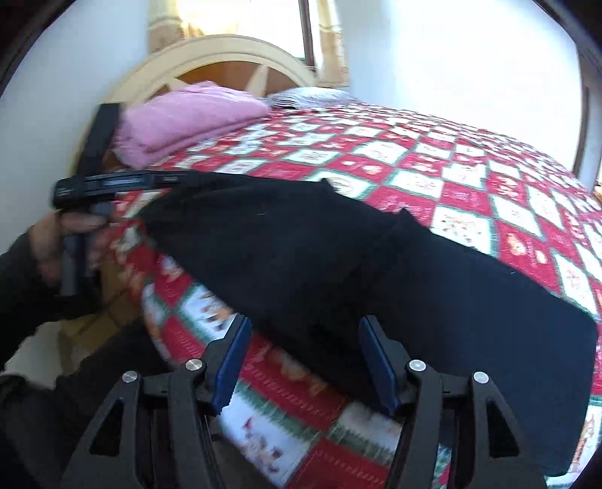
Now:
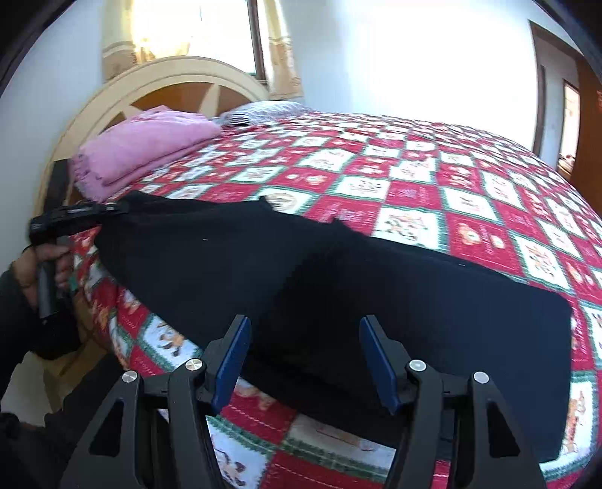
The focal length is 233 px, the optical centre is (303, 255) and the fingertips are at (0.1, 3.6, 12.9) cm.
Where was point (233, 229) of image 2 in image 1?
[292, 207]
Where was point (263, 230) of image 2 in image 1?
[323, 211]
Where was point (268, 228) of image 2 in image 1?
[328, 211]
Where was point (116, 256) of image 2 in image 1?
[159, 224]
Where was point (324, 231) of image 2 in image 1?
[388, 220]
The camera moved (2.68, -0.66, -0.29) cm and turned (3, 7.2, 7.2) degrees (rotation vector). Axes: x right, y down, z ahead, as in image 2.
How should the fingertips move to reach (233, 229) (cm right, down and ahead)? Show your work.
In image 1: (292, 207)
Lens distortion: too large to triangulate
Depth ≈ 22.6 cm
Right of the camera ≈ -7.0 cm
Down from the camera ≈ -2.6 cm
Offset = (right, down, depth) - fingertips = (-7.0, -2.6, 22.6) - (0.1, 3.6, 12.9) = (-7.1, -6.2, 9.7) cm
Would closing now pinch that exact spot? no
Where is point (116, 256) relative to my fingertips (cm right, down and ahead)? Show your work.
In image 1: (159, 224)
Lens distortion: too large to triangulate
Depth ≈ 22.5 cm
Right of the camera ≈ -23.7 cm
Down from the camera ≈ 0.1 cm
Offset = (right, down, depth) - fingertips = (-23.7, 0.1, 22.5) - (0.1, 3.6, 12.9) = (-23.8, -3.5, 9.6) cm
Would closing now pinch that exact spot? no
